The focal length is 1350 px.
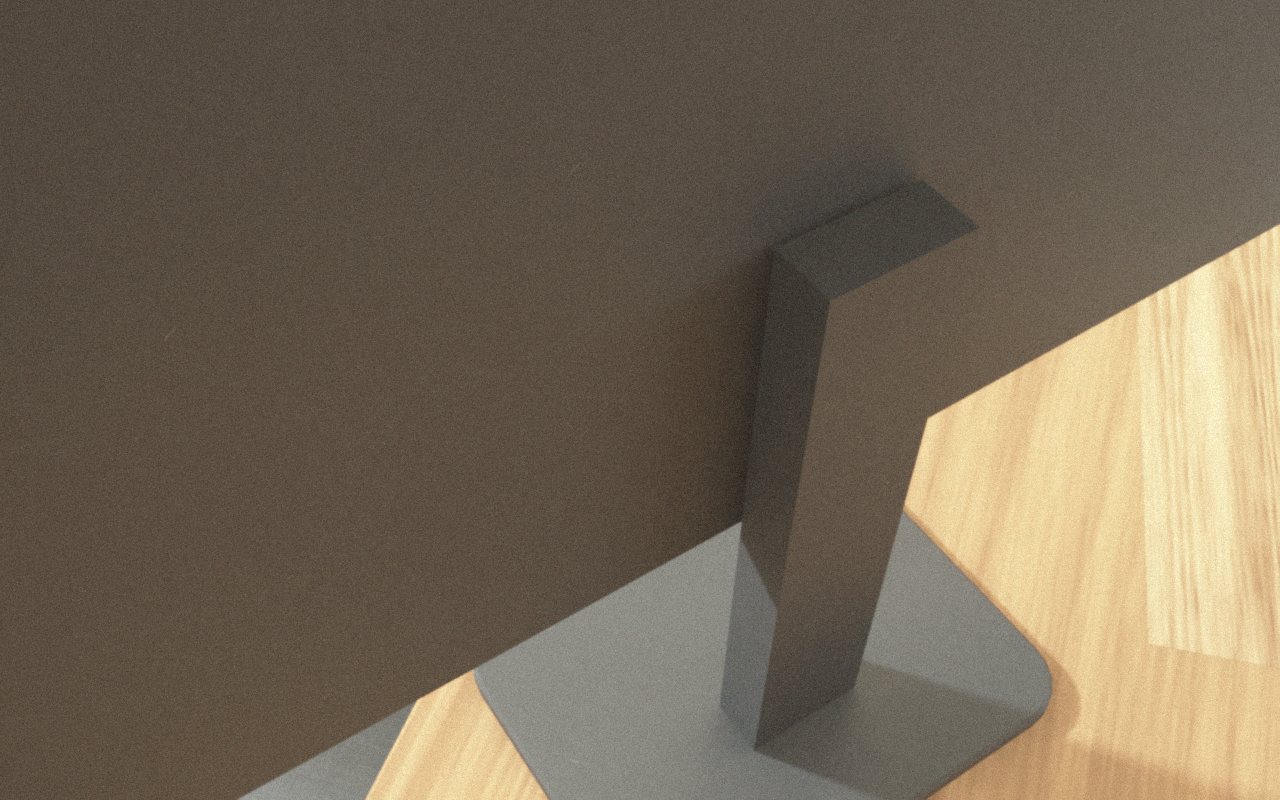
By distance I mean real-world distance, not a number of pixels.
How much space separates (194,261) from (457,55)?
6.7 cm

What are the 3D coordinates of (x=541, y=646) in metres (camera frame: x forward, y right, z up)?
(0.602, -0.044, -0.110)

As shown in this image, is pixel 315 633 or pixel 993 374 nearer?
pixel 315 633

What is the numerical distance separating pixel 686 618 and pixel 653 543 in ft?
0.542

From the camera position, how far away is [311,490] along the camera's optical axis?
336mm

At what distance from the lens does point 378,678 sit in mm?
413

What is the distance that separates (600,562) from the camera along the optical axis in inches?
17.48

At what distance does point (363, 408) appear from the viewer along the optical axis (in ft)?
1.074

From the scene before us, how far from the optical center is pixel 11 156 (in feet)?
0.763

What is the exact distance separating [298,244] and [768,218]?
14.0 centimetres

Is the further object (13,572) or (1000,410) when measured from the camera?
(1000,410)

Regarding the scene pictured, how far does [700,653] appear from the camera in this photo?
601mm

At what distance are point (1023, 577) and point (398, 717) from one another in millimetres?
791

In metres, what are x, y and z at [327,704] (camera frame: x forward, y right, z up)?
(0.406, -0.094, -0.092)

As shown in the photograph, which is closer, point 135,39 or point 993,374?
point 135,39

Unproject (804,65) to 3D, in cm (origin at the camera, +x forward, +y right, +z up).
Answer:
(33.7, 4.1, 8.4)

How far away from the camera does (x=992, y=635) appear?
23.97 inches

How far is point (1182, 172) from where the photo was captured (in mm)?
501

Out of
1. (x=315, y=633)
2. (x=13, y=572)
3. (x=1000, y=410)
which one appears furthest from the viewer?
(x=1000, y=410)

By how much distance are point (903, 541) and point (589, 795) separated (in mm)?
195

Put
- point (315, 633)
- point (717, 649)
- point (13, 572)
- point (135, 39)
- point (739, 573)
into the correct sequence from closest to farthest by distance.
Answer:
1. point (135, 39)
2. point (13, 572)
3. point (315, 633)
4. point (739, 573)
5. point (717, 649)

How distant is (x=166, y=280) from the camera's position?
0.269 meters

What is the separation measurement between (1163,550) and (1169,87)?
0.279 meters
